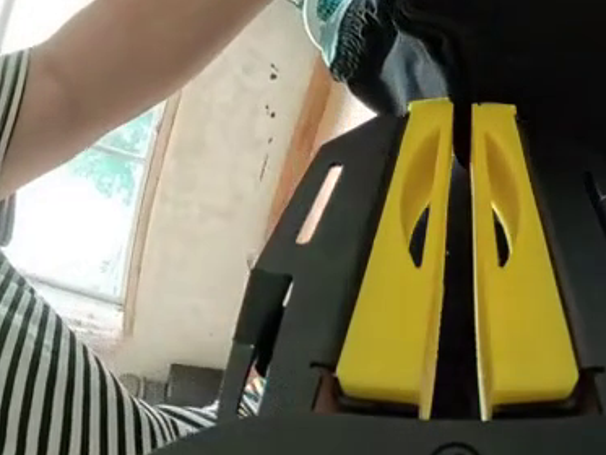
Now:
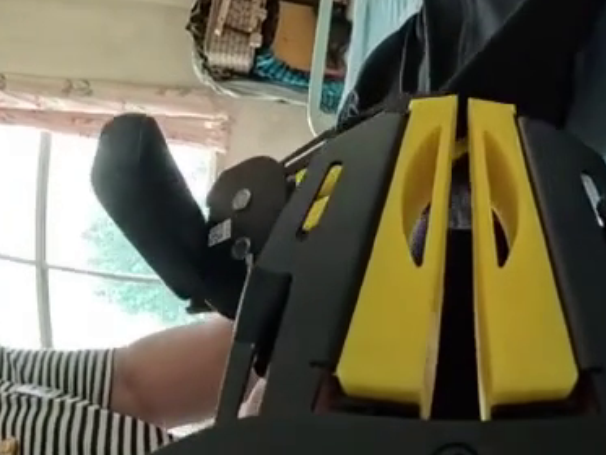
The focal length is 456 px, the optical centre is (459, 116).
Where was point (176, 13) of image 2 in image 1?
out of view
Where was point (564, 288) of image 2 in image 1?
on the gripper
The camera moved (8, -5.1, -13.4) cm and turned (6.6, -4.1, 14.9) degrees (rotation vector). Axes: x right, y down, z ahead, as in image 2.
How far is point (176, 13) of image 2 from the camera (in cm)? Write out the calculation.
In image 1: out of view, so can't triangulate
Estimated depth ≈ 278.7 cm
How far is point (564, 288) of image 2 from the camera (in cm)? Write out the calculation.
In image 1: it moves with the camera, so can't triangulate
Estimated depth ≈ 7.2 cm
